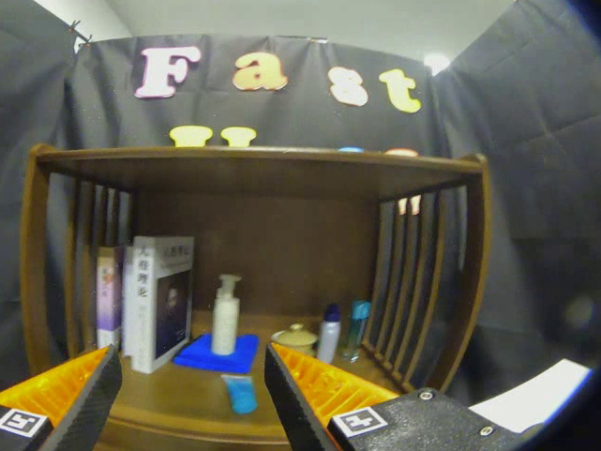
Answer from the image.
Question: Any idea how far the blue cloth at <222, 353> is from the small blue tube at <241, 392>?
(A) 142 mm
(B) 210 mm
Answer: (A)

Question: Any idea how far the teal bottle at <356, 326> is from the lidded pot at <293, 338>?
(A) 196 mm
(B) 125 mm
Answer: (B)

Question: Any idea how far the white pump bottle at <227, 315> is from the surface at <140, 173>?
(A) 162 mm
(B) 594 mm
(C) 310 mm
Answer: (C)

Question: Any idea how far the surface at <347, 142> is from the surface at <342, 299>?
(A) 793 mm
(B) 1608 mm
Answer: (A)

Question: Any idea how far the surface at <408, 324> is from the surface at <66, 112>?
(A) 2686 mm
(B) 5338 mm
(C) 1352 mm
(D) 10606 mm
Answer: (C)

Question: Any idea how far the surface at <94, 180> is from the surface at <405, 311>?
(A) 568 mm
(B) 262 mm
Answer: (A)

